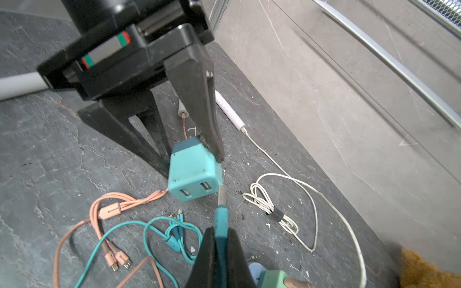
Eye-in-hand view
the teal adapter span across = 4 centimetres
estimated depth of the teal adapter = 12 centimetres
